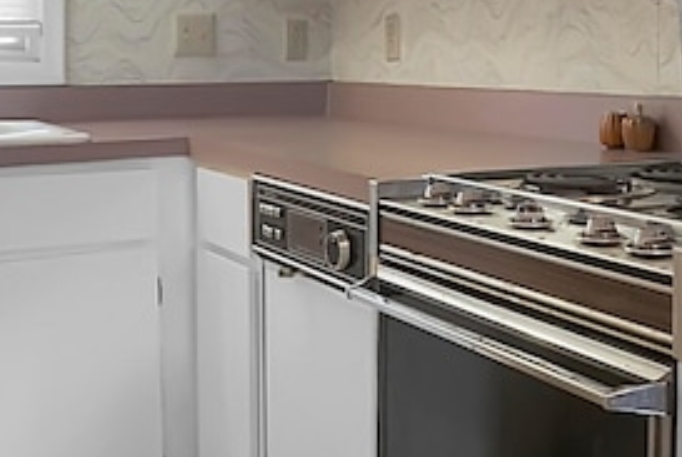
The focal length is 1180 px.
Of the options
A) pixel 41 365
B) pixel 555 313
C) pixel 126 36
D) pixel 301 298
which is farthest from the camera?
pixel 126 36

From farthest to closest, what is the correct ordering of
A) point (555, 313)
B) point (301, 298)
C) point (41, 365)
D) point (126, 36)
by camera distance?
1. point (126, 36)
2. point (41, 365)
3. point (301, 298)
4. point (555, 313)

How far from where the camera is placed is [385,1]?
9.89 feet

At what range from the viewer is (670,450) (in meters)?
1.18

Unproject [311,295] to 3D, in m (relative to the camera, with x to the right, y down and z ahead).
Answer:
(-0.05, 0.11, 1.97)

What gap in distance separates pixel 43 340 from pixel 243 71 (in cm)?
112

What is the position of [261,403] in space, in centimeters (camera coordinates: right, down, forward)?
(-15, 32, 223)

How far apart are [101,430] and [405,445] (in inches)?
39.1

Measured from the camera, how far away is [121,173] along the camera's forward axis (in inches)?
96.9

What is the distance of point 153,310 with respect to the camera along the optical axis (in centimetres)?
251

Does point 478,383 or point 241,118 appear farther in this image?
point 241,118

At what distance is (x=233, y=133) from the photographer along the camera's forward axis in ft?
8.57

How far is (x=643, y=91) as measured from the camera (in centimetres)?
213

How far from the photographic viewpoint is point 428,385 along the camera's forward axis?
161 centimetres

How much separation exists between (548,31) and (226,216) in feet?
2.48

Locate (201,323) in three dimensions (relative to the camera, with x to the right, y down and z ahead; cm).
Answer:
(-29, 20, 251)

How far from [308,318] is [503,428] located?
60cm

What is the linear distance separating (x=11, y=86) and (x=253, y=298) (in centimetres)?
111

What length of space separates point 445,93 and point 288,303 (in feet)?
2.77

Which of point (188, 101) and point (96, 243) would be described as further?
point (188, 101)

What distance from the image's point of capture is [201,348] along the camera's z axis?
2.52 meters

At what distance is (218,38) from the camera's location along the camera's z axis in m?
3.21

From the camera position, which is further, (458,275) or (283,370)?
(283,370)
